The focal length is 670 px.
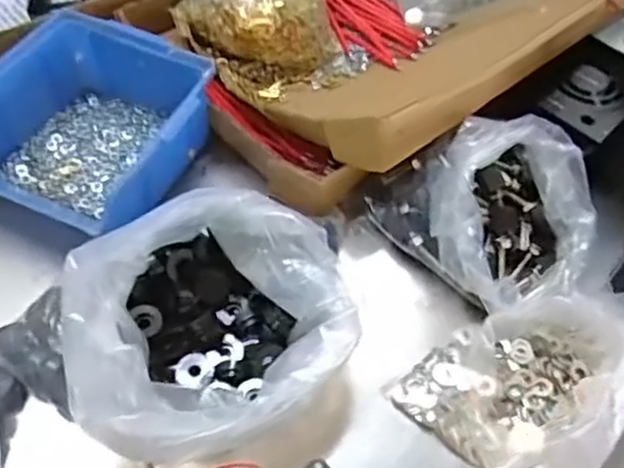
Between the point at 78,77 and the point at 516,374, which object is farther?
the point at 78,77

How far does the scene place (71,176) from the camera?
43.2 centimetres

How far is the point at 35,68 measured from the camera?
0.426 metres

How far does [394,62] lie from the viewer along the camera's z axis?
50.0 centimetres

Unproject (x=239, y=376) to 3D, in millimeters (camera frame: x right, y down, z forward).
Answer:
(-37, 73, 350)

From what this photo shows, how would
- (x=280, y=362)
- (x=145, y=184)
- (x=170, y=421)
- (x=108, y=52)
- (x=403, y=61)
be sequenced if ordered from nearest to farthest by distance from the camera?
(x=170, y=421), (x=280, y=362), (x=145, y=184), (x=108, y=52), (x=403, y=61)

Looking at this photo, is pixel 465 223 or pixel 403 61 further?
pixel 403 61

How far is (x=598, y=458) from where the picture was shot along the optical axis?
325 millimetres

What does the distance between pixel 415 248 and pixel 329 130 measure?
88mm

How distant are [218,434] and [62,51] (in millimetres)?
284

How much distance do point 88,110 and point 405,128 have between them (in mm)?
230

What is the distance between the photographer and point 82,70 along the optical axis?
46.9 cm

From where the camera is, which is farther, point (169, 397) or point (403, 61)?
point (403, 61)

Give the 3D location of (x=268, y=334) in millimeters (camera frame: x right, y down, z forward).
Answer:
(-23, 54, 365)

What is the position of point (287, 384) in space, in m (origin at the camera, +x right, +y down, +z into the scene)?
(-0.012, 0.070, 0.320)

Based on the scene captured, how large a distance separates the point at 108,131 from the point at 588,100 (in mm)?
342

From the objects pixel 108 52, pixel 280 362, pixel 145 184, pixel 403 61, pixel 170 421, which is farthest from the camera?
pixel 403 61

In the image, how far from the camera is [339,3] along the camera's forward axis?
0.535 metres

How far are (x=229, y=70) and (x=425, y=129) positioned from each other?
0.552ft

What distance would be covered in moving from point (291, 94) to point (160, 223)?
0.618 feet

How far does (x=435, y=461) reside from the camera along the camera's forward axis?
35.6 cm

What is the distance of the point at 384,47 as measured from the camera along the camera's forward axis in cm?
50.7

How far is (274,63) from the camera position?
49.1 centimetres
